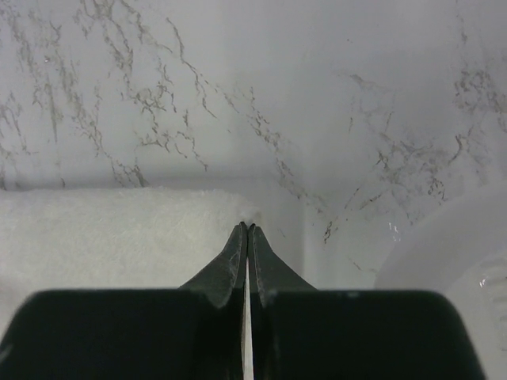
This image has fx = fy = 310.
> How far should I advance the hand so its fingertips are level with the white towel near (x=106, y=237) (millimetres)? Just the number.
51
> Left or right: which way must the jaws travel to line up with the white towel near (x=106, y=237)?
left
